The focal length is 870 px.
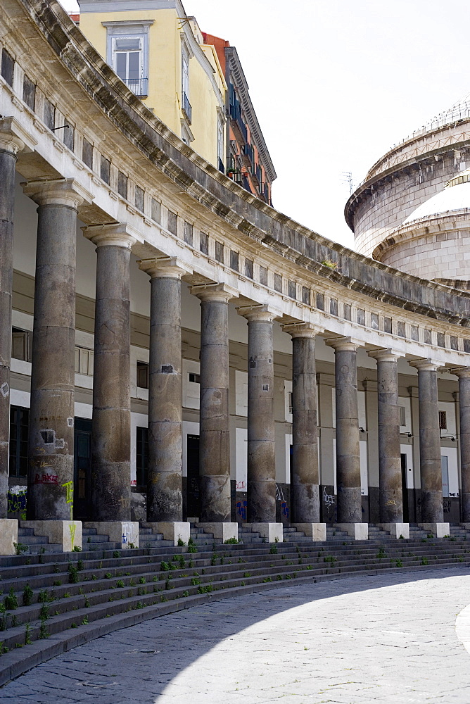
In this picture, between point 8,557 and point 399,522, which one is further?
point 399,522

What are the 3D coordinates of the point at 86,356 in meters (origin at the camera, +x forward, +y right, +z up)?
(28.70, -4.88, -0.15)

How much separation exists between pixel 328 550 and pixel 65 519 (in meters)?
11.8

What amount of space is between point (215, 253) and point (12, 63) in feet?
32.8

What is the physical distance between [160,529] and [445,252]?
3373 cm

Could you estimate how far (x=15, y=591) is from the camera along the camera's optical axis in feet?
39.3

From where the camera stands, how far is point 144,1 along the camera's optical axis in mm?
34500

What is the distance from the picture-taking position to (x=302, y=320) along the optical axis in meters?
28.6

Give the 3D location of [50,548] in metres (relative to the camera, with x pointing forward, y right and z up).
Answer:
(15.47, -3.28, -3.48)

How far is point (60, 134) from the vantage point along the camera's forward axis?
1730 cm

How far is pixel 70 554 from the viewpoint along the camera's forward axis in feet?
50.0

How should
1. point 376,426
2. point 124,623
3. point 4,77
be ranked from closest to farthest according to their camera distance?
point 124,623
point 4,77
point 376,426

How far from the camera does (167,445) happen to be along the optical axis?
21.5m

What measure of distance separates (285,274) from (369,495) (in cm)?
1741

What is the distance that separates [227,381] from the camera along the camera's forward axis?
24.6 m

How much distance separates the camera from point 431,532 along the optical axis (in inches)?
1300

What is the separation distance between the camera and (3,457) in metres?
14.2

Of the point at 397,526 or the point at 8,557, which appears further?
the point at 397,526

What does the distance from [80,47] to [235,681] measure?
12.9m

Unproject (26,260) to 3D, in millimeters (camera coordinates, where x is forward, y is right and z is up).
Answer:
(24984, -5988, 2636)

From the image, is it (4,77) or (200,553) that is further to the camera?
(200,553)

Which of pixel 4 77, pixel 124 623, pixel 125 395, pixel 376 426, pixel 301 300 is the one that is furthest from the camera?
pixel 376 426

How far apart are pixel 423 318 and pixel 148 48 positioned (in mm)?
15241
